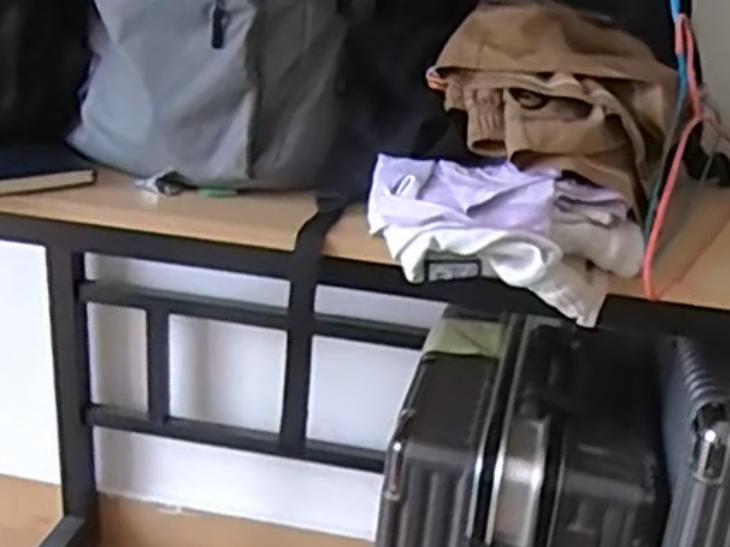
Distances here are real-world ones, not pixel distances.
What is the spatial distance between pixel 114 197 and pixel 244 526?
72.9 cm

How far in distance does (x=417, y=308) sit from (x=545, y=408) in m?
0.249

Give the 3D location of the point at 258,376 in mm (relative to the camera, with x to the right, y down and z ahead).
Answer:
(-152, 146, 1293)

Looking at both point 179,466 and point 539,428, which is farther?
point 179,466

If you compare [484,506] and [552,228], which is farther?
[484,506]

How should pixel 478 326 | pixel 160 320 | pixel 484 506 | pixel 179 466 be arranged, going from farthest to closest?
pixel 179 466 → pixel 160 320 → pixel 478 326 → pixel 484 506

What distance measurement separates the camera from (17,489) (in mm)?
1366

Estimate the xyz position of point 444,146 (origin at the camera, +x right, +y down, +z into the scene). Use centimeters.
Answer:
(7.0, -11.2, 78.1)

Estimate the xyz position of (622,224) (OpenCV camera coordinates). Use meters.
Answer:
(0.212, -0.040, 0.727)

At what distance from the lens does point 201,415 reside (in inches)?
50.94

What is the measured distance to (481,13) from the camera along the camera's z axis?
2.725 ft

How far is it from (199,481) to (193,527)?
0.071 meters

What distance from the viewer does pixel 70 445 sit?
4.277ft

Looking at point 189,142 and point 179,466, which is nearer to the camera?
point 189,142

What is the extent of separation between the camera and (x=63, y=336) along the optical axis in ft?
4.111

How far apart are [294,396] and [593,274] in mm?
294

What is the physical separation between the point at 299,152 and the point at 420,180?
0.150 meters

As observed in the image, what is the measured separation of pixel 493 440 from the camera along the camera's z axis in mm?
817

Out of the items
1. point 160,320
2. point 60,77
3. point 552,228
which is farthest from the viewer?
point 160,320

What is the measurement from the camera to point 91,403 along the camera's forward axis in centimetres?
129.2

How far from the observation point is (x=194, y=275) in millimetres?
1218

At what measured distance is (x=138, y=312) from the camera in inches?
48.62

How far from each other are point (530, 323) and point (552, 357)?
0.081 meters
